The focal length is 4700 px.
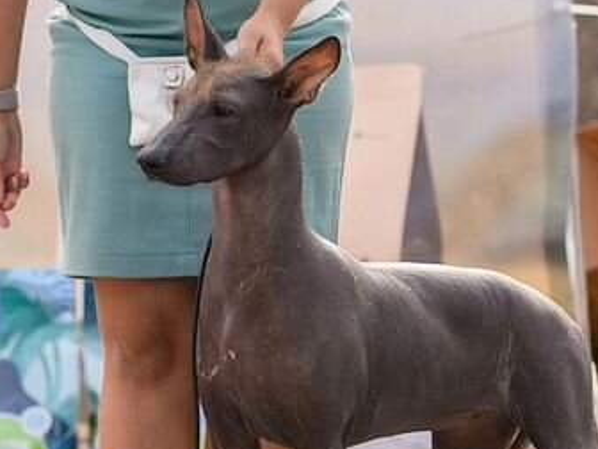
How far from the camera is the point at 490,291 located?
6.78 m

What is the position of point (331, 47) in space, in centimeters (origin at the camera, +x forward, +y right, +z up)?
(601, 4, 23)

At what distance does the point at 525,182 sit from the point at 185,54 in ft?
14.4

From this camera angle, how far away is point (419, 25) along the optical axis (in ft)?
35.5

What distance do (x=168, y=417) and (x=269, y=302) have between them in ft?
2.51

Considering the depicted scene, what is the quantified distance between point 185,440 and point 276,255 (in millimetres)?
831

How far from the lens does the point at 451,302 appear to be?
6663 millimetres

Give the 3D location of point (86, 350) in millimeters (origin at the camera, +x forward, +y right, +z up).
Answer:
(10850, -491, -290)

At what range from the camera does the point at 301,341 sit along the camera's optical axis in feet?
20.3

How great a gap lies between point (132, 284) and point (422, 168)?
409 centimetres

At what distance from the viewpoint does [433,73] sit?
35.5ft

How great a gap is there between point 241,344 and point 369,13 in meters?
4.63

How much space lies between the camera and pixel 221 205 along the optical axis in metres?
6.29

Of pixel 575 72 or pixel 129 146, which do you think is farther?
pixel 575 72

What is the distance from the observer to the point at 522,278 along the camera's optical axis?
35.7 feet

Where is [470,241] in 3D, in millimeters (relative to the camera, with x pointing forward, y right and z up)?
(10898, 398, -39)

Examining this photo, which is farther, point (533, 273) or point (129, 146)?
point (533, 273)

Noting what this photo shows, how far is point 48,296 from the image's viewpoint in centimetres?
1081

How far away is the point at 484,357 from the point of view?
22.1 ft

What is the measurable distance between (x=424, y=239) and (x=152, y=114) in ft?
14.3
